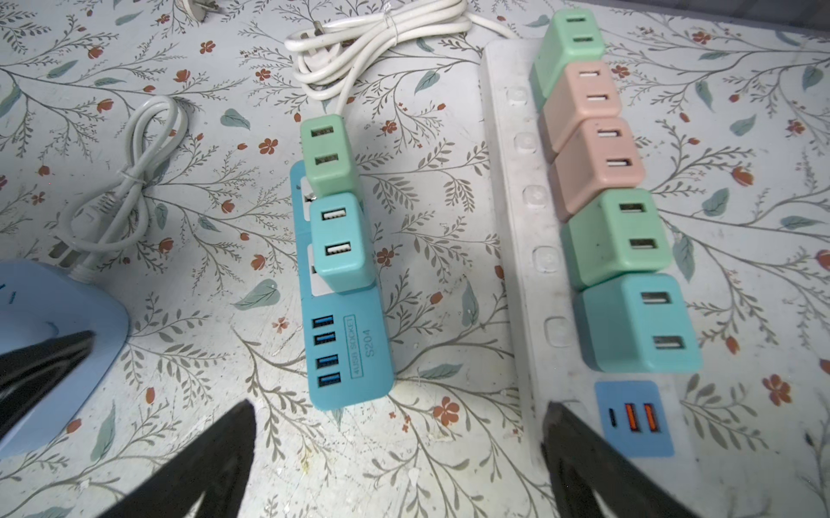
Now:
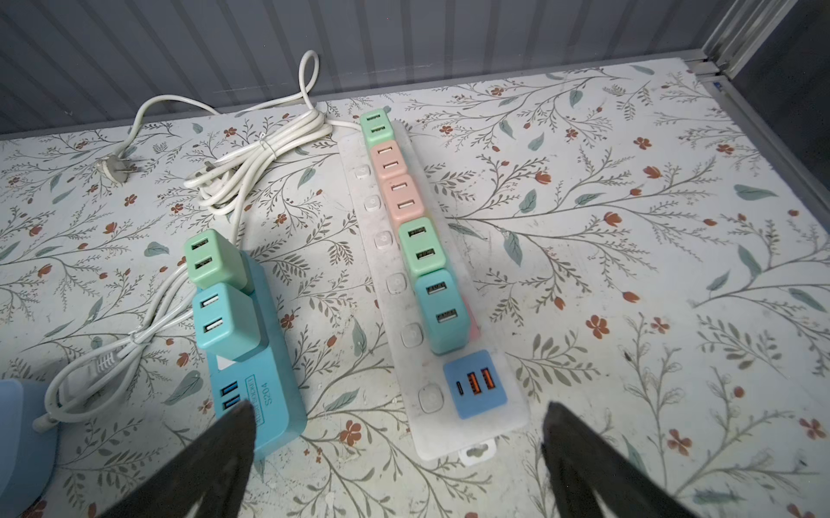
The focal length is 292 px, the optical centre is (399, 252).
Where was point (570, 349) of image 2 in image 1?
[735, 406]
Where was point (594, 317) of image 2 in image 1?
[775, 378]
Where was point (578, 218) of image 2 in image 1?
[780, 244]
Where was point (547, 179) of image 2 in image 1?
[748, 180]
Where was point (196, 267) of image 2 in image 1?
[316, 162]
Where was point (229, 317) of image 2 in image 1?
[360, 245]
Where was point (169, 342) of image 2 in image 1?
[243, 237]
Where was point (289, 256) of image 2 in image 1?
[395, 178]
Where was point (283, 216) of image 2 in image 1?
[392, 125]
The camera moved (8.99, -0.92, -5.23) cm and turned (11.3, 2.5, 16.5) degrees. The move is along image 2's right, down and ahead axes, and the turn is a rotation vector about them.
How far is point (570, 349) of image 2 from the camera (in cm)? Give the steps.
In image 1: (735, 406)
Lens distortion: small, but non-square pixels can throw off triangulation
Estimated depth ≈ 22.8 cm
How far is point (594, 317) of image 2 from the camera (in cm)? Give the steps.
In image 1: (775, 378)
Lens distortion: small
With the camera's turn undone = (775, 378) rotated by (-11.3, -2.5, -16.5) degrees = (795, 325)
Disparity in x = 795 − 594 = 201 px
Pixels from centre = 795 − 399 = 396 px
Depth = (focal length × move right − pixels from centre × move ahead) / disparity = (292 × 8.99 − 396 × (-5.23)) / 201 = (2625.08 − (-2071.08)) / 201 = 4696.16 / 201 = 23.4 cm
